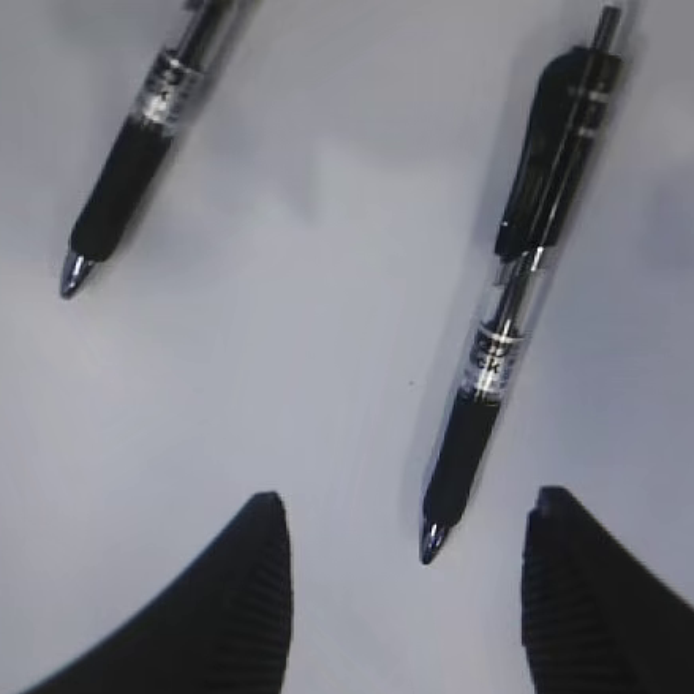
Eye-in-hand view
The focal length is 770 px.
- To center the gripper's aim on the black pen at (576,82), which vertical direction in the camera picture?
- up
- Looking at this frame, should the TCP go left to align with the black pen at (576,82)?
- no
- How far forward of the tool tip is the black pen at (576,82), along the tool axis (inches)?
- about 3 in
